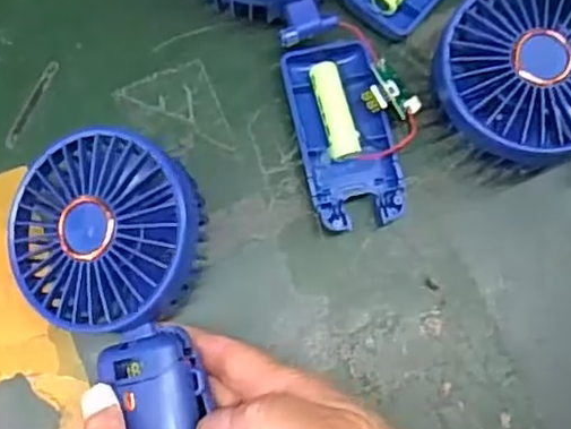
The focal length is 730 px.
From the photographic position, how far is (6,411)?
13.05 inches

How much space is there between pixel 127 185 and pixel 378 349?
0.143 m

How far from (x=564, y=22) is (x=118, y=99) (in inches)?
8.59

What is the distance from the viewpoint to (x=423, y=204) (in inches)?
14.56

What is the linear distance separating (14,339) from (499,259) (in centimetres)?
24.0

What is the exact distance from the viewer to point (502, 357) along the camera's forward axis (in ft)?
1.164

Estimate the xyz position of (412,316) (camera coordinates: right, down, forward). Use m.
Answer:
(0.060, 0.050, 0.355)

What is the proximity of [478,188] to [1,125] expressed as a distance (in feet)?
0.803

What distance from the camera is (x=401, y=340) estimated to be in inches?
13.88

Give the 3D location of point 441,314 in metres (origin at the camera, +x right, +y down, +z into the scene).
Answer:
(0.075, 0.049, 0.357)

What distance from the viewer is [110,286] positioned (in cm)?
30.0

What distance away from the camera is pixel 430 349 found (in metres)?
0.353

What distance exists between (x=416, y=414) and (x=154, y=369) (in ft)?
0.425

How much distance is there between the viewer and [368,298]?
1.173 ft

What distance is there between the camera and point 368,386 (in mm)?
346

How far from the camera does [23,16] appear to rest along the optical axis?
380mm

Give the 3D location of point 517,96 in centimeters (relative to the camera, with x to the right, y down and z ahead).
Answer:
(10.4, -5.3, 34.3)
